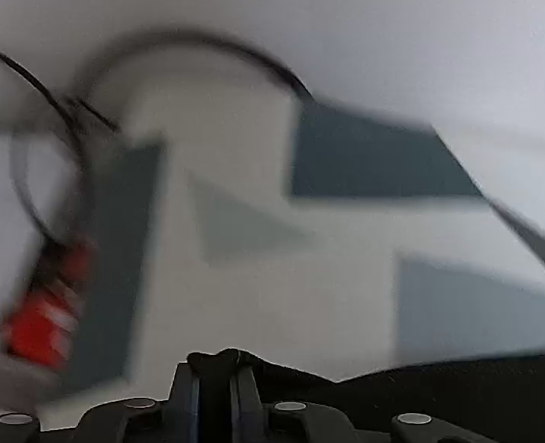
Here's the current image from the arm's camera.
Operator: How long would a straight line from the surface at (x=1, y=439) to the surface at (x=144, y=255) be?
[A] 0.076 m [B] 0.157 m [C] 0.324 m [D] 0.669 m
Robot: [B]
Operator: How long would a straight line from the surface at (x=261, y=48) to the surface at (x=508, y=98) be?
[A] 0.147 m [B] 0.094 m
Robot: [A]
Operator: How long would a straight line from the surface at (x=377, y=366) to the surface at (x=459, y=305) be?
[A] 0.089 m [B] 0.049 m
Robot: [B]
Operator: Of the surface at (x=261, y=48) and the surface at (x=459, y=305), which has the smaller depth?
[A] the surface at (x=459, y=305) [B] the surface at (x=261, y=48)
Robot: [A]
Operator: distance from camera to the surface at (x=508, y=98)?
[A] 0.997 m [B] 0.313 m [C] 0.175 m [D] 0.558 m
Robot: [B]
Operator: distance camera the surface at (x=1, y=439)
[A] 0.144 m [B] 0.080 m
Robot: [B]
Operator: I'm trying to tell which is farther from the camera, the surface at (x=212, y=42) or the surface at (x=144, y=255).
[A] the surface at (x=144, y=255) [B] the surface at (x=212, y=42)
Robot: [B]
